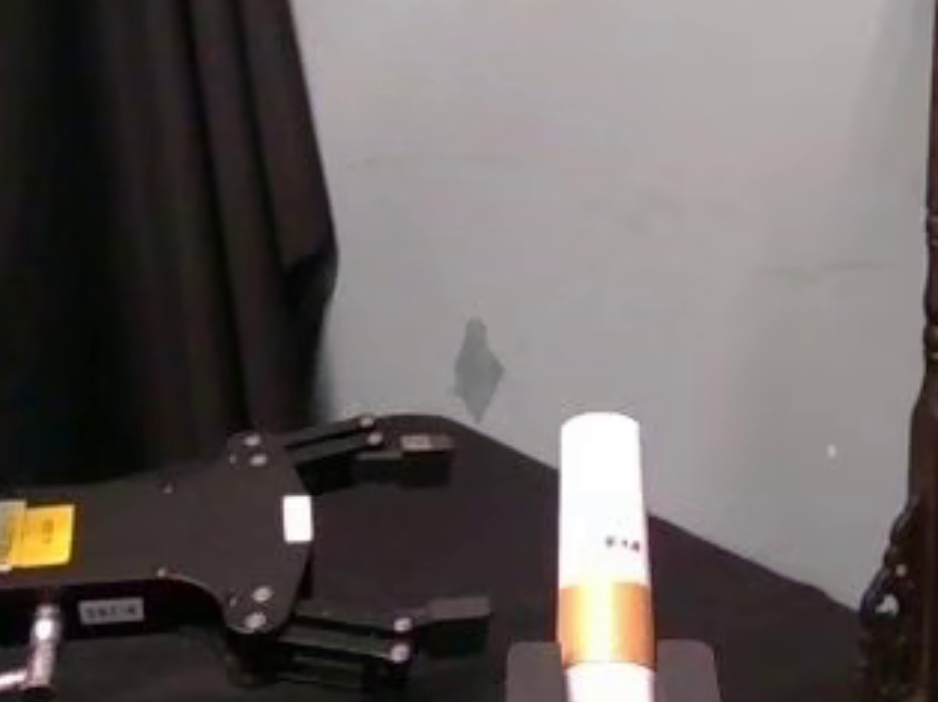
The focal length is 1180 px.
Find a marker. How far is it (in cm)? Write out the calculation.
Location: (604, 598)
Edges: (564, 665), (653, 662)
Size in pixels = √((653 − 564)² + (665 − 662)²) = 89 px
Actual size ≈ 1.2 cm
Depth = focal length × actual size ÷ size in pixels = 1180 × 1.2 ÷ 89 = 15.9 cm
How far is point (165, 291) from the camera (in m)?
0.949
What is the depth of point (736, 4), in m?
0.565
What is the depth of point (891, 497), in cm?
53.5
